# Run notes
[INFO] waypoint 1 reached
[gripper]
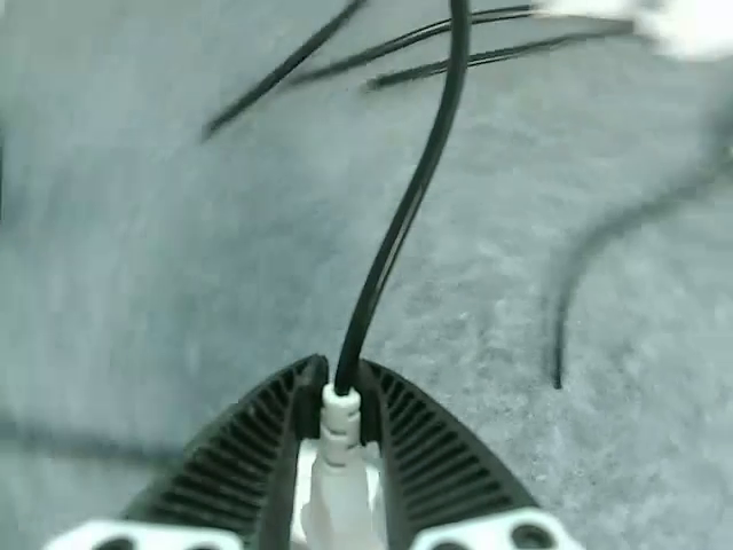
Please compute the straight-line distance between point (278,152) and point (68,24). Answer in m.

0.151

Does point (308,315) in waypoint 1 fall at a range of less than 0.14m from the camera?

nope

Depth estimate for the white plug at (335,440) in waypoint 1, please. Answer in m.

0.114

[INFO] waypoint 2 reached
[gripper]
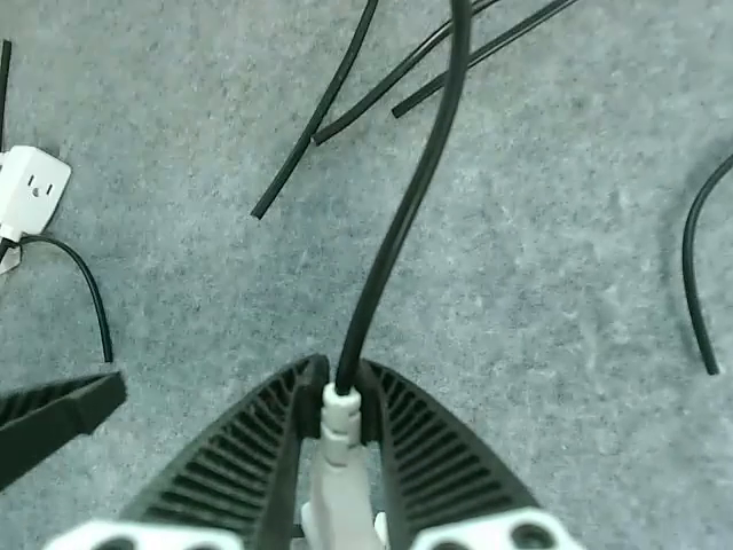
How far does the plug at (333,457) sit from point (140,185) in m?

0.243

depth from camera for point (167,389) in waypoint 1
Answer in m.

0.229

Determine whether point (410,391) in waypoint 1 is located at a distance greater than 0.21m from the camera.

nope

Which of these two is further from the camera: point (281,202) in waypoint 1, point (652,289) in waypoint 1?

point (281,202) in waypoint 1

